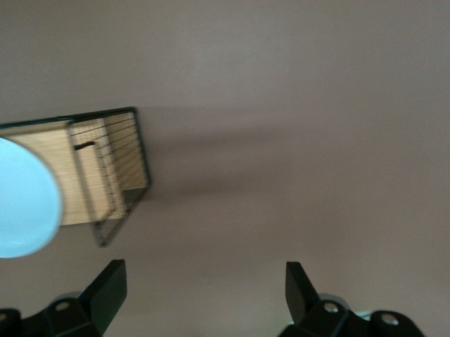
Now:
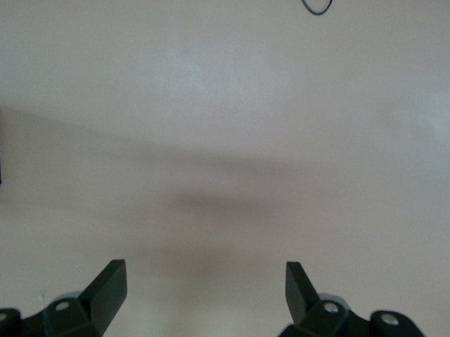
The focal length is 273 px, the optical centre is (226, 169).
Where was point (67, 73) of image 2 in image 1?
[196, 58]
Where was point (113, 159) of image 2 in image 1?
[252, 134]
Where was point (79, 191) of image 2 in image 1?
[224, 173]
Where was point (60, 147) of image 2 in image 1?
[199, 134]
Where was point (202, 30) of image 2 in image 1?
out of view
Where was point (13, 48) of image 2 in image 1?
[142, 46]
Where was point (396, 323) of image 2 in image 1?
on the gripper
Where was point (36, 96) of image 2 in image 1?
[170, 89]
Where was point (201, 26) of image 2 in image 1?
out of view
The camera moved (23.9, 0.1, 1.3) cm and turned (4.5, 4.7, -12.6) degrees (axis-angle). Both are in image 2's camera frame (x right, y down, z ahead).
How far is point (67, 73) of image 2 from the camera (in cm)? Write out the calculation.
Same point in image 1: (196, 58)
Lens distortion: small
Corrected for the turn = (196, 58) rotated by (-4.5, -4.7, 12.6) degrees = (197, 75)
Parallax in x = 197 - 67 = 130 px
Pixels from centre = 197 - 226 = -29 px
Depth = (focal length * move right - pixels from centre * move ahead) / parallax = (273 * 23.9 - (-29) * 1.3) / 130 = (6524.7 - (-37.7)) / 130 = 6562.4 / 130 = 50.5 cm
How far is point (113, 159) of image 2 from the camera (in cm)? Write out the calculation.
Same point in image 1: (252, 134)
Lens distortion: small
Corrected for the turn = (252, 134) rotated by (-4.5, -4.7, 12.6) degrees = (234, 160)
Parallax in x = 234 - 113 = 121 px
Pixels from centre = 234 - 226 = 8 px
Depth = (focal length * move right - pixels from centre * move ahead) / parallax = (273 * 23.9 - 8 * 1.3) / 121 = (6524.7 - 10.4) / 121 = 6514.3 / 121 = 53.8 cm
